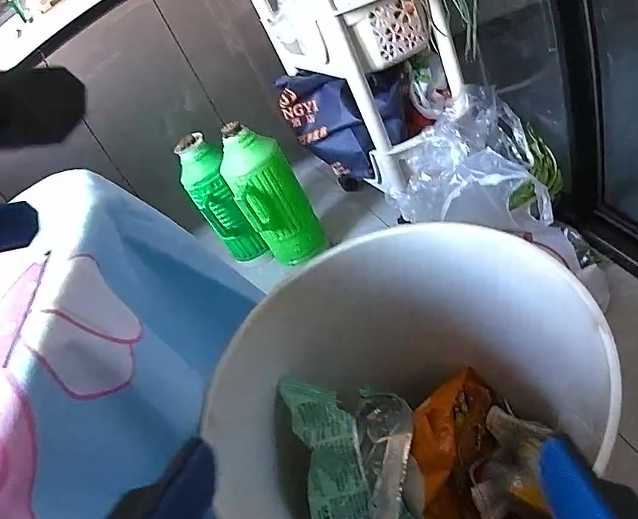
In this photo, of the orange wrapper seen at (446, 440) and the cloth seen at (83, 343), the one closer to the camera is the cloth.
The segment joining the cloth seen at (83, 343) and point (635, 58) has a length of 70.8 centimetres.
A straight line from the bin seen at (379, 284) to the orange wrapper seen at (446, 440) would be 10.5 centimetres long.
